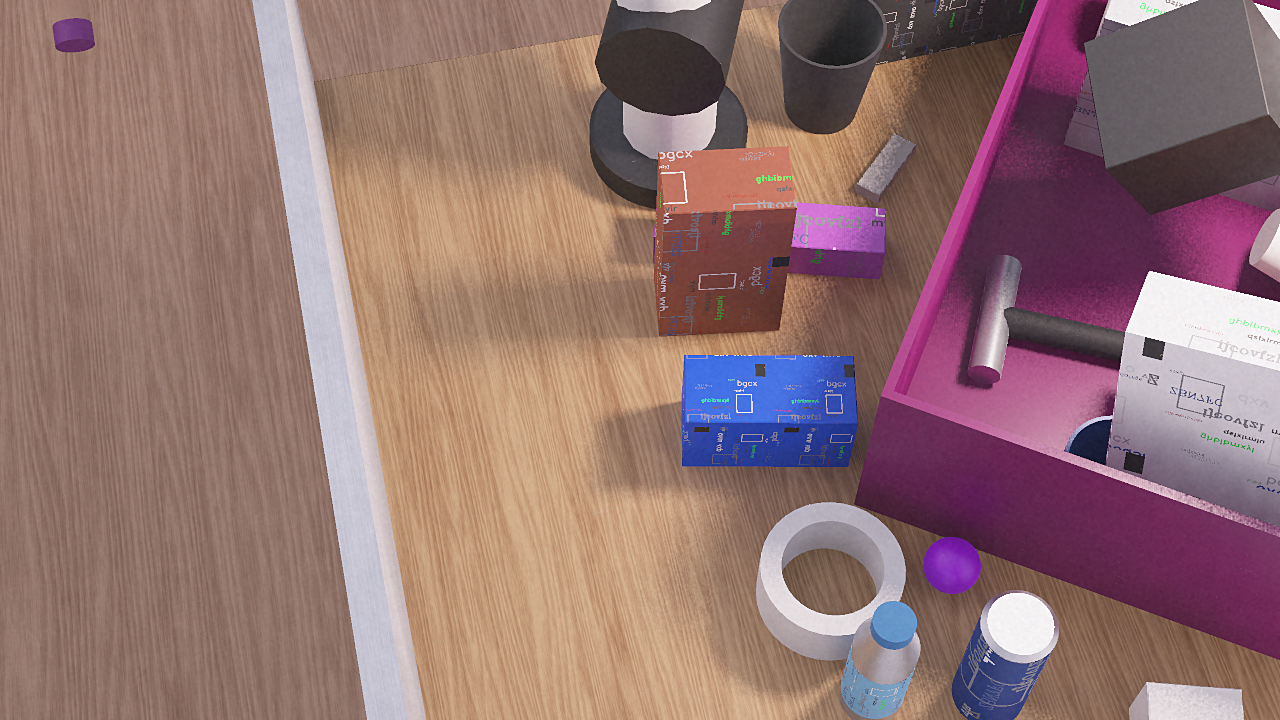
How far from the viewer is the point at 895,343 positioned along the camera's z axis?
1.534m

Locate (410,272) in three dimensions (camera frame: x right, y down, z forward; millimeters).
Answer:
(-191, -73, 1563)

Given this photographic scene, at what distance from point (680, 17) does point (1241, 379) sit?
49.2 cm

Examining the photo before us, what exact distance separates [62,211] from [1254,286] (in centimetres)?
164.0

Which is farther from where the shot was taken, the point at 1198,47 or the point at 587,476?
the point at 587,476

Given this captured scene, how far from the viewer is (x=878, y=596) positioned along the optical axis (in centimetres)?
136.6

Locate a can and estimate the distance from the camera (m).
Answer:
(1005, 656), 1.255 m

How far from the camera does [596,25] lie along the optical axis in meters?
2.735

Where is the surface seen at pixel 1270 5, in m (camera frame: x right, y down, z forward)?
(0.563, -0.316, 1.673)

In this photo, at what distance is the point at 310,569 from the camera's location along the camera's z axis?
7.500 ft

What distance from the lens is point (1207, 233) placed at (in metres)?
1.590

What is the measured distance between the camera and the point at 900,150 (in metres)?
1.618

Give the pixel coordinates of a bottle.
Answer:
(880, 663)

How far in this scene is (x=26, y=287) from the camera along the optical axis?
2490 millimetres

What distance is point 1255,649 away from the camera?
1.397 m

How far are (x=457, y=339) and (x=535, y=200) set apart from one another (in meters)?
0.152

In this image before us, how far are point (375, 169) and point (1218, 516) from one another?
76.1cm

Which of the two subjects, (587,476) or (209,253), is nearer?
(587,476)

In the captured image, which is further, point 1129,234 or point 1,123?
point 1,123
